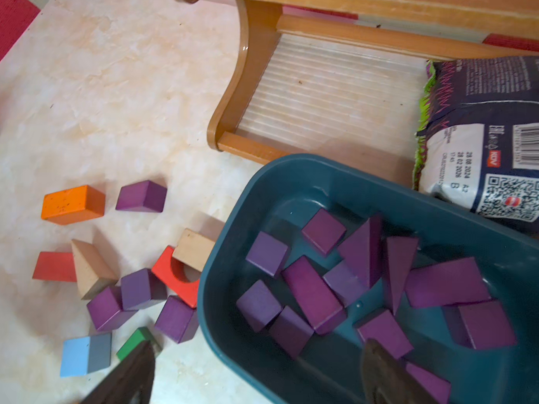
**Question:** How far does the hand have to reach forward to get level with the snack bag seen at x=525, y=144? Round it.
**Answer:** 0.11 m

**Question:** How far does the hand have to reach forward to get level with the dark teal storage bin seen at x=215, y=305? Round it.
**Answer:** 0.10 m

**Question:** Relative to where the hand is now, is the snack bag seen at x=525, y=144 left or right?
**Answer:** right

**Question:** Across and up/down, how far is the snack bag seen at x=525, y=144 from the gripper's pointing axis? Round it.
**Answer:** right 0.18 m; up 0.04 m

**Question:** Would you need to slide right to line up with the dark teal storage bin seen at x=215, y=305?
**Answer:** no

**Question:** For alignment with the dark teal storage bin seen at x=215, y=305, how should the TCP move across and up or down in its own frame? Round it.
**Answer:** left 0.03 m; down 0.08 m

